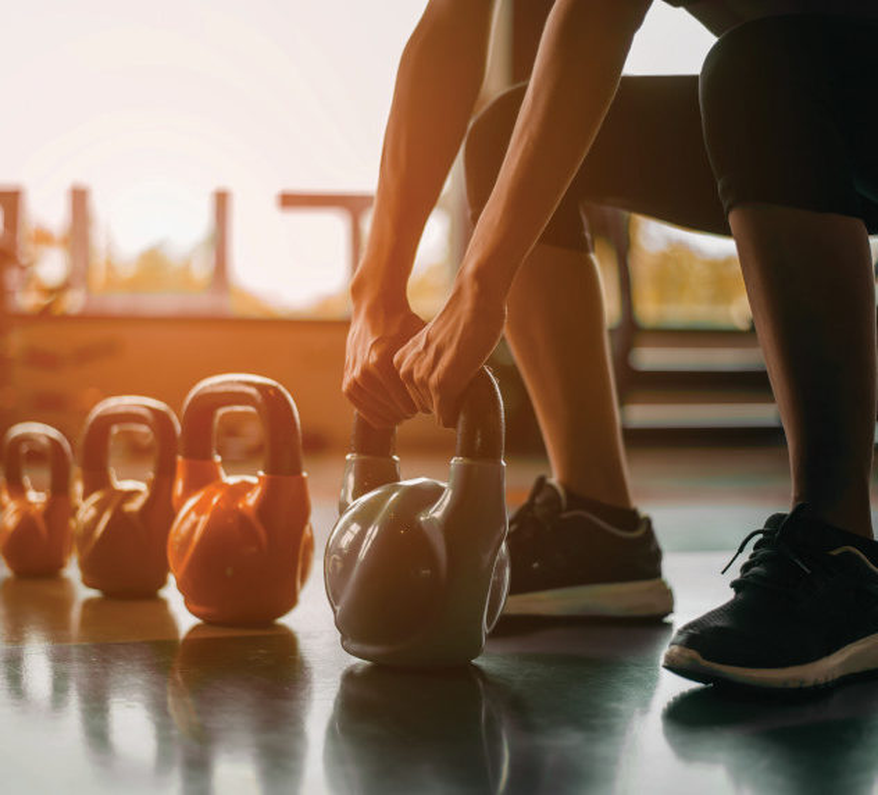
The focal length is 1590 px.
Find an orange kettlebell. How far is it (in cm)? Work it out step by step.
Location: (241, 513)
Endpoints: (241, 374), (241, 624)
Apparent span = 624 - 374 = 250 px
True span ≈ 26.1 cm
Distance = focal length × true span / apparent span = 1590 × 26.1 / 250 = 166.0 cm
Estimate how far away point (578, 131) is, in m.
1.404
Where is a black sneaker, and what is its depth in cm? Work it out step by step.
Location: (581, 562)
Endpoints: (507, 537), (673, 596)
Apparent span = √((673 - 507)² + (596 - 537)²) = 176 px
True span ≈ 18.9 cm
Distance = focal length × true span / apparent span = 1590 × 18.9 / 176 = 170.7 cm
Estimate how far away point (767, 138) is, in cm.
144.5
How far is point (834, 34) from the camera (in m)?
1.446
